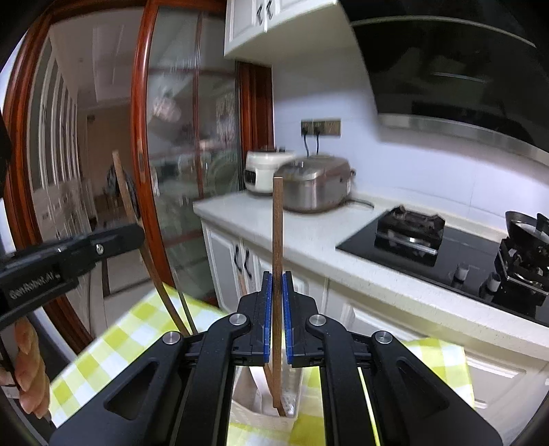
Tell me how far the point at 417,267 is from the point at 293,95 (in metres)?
1.12

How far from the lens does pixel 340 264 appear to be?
48.2 cm

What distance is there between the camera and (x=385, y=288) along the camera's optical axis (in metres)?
0.39

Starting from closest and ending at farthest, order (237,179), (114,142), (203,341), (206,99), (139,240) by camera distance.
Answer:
(203,341) → (139,240) → (206,99) → (237,179) → (114,142)

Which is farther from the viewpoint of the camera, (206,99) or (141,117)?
(206,99)

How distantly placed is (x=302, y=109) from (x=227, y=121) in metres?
0.48

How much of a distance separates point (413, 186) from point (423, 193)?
0.185ft

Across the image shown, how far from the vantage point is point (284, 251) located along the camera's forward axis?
0.59 metres

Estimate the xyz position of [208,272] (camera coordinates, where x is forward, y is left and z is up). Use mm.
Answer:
(1413, 478, -320)

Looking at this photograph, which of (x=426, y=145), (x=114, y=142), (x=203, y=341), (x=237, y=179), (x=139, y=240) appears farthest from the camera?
(x=114, y=142)

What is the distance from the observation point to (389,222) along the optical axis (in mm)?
571

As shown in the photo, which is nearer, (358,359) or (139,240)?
(358,359)

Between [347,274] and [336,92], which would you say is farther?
[336,92]

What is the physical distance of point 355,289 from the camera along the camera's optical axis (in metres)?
0.44

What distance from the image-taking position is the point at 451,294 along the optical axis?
12.66 inches

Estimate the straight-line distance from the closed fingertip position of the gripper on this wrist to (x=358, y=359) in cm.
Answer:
7.2

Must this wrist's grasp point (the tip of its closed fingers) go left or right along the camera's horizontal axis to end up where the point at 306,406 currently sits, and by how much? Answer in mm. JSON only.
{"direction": "right", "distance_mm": 48}

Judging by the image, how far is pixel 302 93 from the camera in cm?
103.2

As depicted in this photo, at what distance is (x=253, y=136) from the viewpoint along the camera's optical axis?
1299 millimetres

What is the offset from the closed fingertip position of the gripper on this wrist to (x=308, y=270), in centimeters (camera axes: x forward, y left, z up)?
(45.0, -8.9, -8.5)

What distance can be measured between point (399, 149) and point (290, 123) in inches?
26.34

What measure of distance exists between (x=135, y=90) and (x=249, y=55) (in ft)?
2.13

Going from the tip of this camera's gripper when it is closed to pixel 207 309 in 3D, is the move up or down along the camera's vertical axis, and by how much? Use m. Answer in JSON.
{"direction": "down", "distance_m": 0.166}

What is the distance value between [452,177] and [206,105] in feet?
4.35

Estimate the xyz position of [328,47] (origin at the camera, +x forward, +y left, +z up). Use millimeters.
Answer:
(773, -267, 921)

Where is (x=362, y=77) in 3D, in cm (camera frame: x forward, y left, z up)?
(76.0, -41.0, 70.8)

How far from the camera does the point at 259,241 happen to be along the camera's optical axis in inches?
26.31
